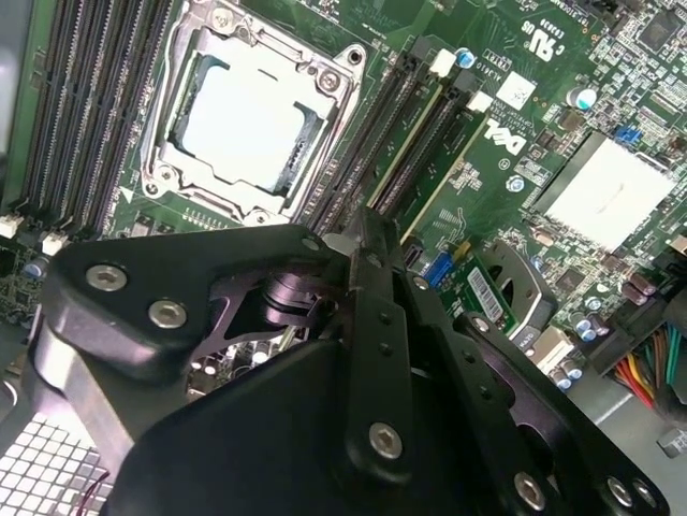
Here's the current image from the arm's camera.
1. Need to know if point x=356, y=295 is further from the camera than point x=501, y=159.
no
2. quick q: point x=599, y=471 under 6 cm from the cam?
no
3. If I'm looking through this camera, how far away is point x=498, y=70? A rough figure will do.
18 cm
